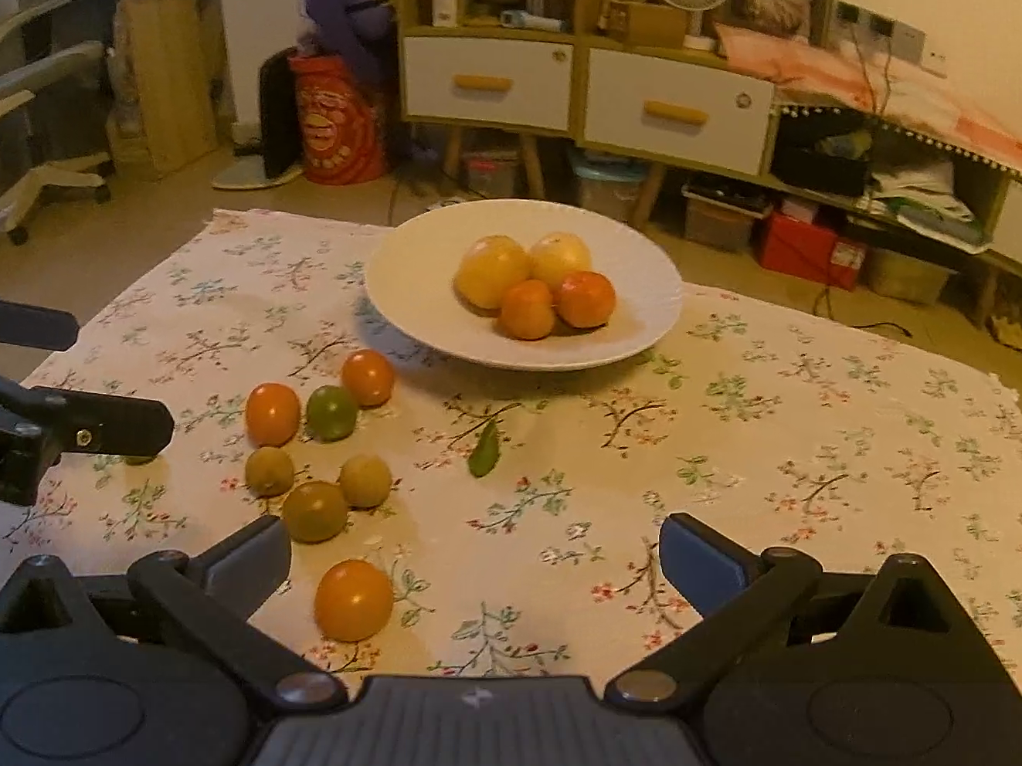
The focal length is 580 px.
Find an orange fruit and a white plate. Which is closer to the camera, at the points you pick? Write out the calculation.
Orange fruit: at (585, 295), depth ≈ 34.5 cm
White plate: at (409, 274), depth ≈ 38.9 cm
Depths: 34.5 < 38.9
Closer: orange fruit
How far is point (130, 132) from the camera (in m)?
1.47
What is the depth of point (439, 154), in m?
1.24
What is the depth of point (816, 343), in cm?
37.6
